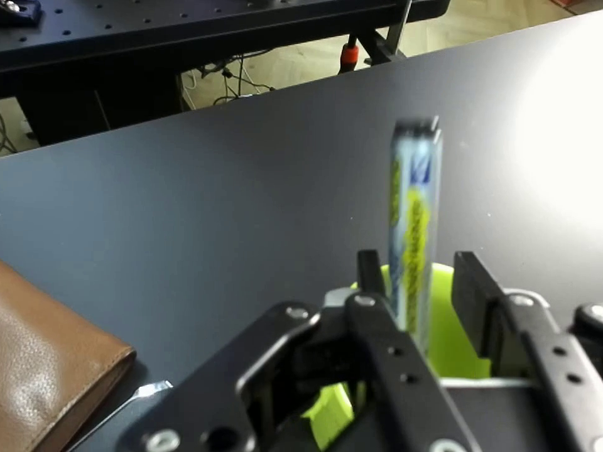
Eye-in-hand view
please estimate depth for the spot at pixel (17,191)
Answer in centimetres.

Roughly 32.5 cm.

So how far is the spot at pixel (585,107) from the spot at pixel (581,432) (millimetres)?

I get 454 mm.

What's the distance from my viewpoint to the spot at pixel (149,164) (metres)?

Estimated at 0.347 m.

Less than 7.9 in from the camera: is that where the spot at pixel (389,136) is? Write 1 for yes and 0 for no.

0

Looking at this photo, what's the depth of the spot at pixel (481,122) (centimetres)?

40.4 cm, roughly.

